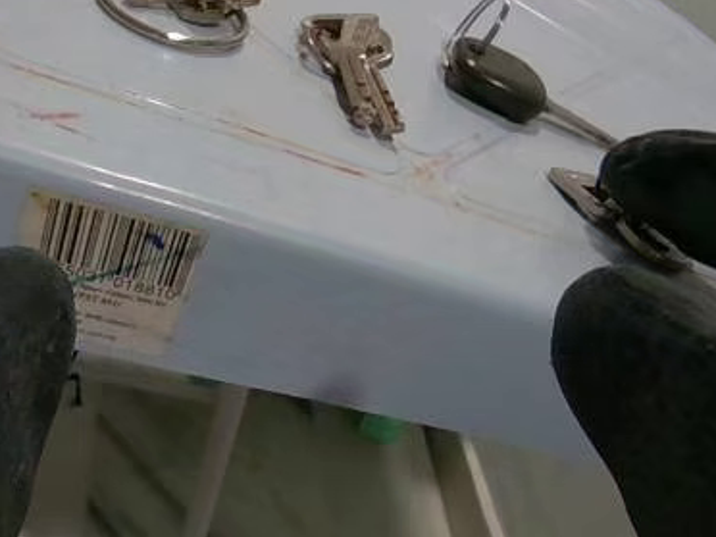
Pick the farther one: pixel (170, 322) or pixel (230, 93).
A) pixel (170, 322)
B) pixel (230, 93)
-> B)
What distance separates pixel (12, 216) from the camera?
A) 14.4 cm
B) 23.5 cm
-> A)
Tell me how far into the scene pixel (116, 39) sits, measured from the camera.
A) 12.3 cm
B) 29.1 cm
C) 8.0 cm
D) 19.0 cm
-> D)
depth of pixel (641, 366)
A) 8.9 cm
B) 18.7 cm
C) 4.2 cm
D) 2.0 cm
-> A)
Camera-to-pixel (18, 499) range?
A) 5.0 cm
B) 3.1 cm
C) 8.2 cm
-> C)
